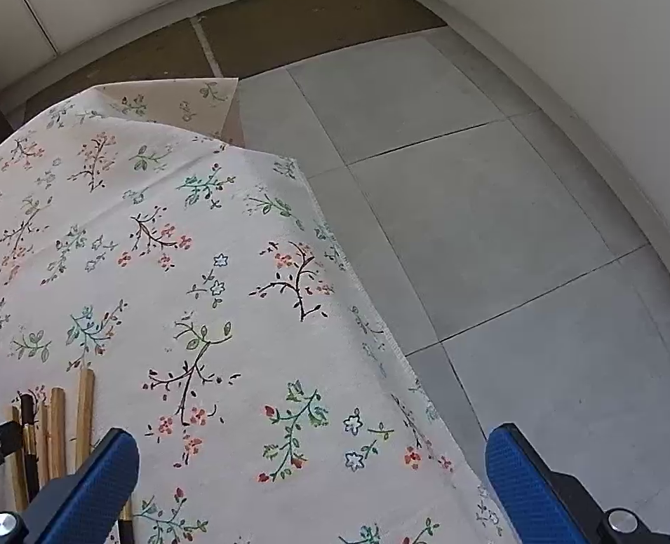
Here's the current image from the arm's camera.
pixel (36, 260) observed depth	28.1cm.
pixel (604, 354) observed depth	46.0cm.
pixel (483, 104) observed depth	68.4cm.
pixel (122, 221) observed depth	28.7cm.
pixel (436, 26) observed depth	81.9cm.
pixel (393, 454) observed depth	19.4cm.
